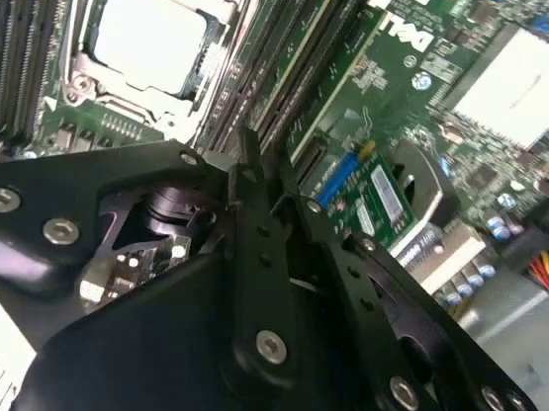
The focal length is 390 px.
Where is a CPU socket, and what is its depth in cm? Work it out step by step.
Location: (163, 16)
Edge pixels: (68, 27), (238, 47)
Apparent span = sqrt((238 - 68)**2 + (47 - 27)**2) = 171 px
Physical span ~ 7.8 cm
Depth = focal length * physical span / apparent span = 390 * 7.8 / 171 = 17.8 cm
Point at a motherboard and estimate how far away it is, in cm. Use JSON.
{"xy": [396, 55], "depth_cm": 17.7}
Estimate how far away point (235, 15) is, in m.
0.169
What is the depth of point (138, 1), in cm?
16.6
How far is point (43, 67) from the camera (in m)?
0.192
